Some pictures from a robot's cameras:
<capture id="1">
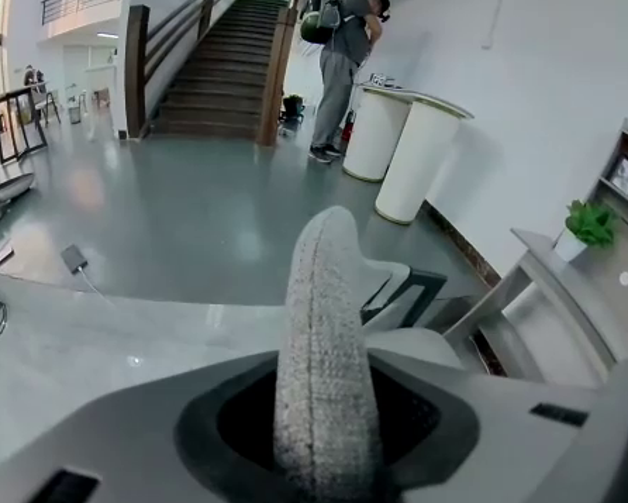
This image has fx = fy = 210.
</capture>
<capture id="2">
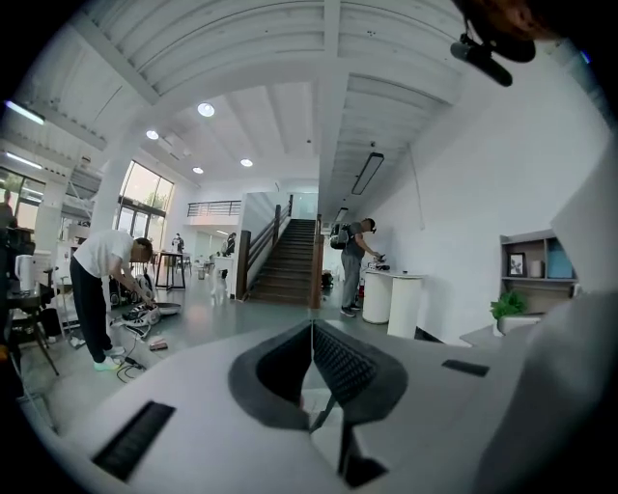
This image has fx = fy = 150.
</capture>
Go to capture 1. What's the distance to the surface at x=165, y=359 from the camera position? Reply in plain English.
Depth: 26.9 inches.
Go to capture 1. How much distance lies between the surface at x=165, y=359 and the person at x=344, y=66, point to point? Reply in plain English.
Just about 88.5 inches.
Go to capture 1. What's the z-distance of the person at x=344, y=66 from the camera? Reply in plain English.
Close to 55.7 inches.
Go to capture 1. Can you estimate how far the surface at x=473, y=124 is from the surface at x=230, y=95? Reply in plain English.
Around 99.4 inches.
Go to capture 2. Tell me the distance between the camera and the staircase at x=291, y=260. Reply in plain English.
It's 149.2 inches away.
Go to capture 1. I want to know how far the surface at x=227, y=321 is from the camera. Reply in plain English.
Around 27.1 inches.
